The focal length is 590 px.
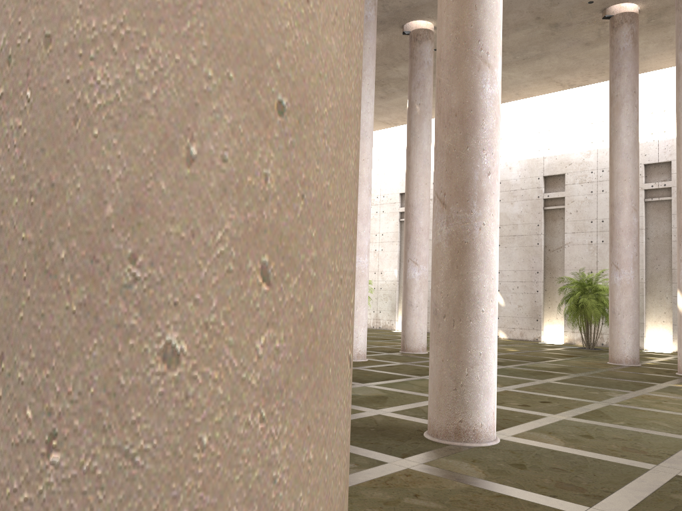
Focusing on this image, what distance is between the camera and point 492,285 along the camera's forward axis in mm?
6878

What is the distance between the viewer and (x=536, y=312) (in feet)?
85.6

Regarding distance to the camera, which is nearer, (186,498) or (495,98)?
(186,498)

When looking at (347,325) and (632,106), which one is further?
(632,106)

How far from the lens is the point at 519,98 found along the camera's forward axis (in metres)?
25.5

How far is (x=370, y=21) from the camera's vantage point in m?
15.9

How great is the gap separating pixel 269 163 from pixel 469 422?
6.31m

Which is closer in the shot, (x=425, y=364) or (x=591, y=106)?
(x=425, y=364)

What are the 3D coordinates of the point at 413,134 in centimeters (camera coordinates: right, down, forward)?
(230, -384, 1864)

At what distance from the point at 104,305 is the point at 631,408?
10.3 meters

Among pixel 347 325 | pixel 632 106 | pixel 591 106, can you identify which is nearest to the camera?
pixel 347 325

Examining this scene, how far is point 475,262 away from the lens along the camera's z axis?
680cm

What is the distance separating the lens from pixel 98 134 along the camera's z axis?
31.9 inches

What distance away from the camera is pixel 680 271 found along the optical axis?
14831mm

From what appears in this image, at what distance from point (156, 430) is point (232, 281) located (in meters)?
0.23

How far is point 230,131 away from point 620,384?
13290 mm

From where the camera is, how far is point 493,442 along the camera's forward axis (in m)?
6.75

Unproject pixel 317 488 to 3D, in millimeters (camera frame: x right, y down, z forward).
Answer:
(-39, 381, 965)

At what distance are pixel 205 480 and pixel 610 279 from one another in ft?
59.7

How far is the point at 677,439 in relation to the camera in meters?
7.33

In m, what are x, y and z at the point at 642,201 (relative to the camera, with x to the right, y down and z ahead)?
(11.98, -2.16, 23.47)

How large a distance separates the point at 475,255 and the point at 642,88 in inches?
831

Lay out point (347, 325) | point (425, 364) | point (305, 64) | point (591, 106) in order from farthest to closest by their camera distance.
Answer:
point (591, 106) → point (425, 364) → point (347, 325) → point (305, 64)
